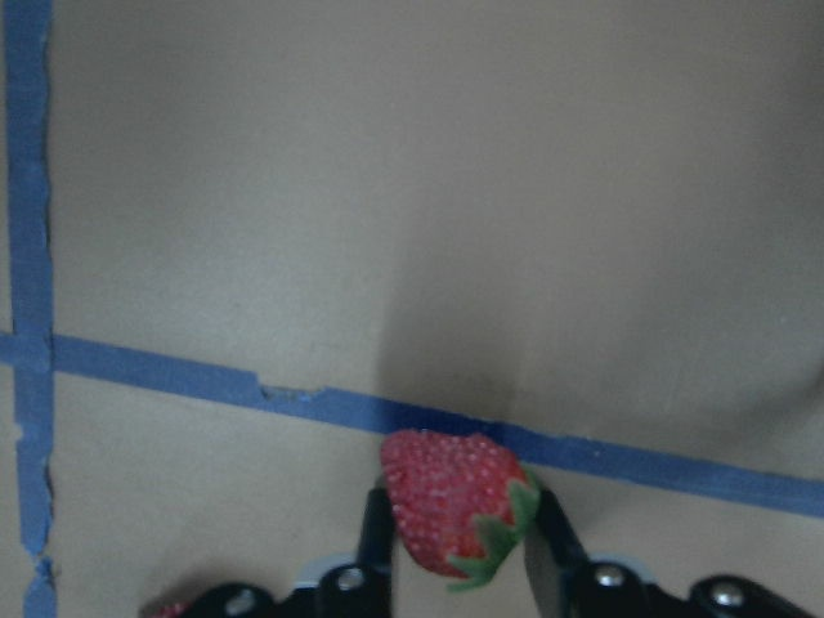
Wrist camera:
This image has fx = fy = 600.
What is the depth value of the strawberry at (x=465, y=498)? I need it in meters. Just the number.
0.125
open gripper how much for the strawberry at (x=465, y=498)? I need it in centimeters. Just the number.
3.7
